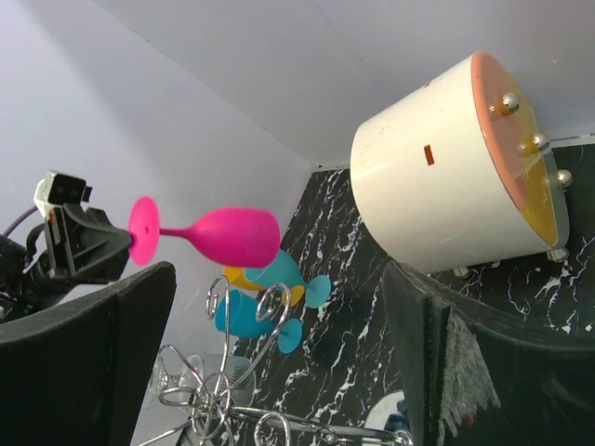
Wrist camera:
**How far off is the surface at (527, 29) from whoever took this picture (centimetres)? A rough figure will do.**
44

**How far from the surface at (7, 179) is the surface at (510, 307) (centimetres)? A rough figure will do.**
87

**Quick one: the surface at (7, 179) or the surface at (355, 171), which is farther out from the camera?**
surface at (7, 179)

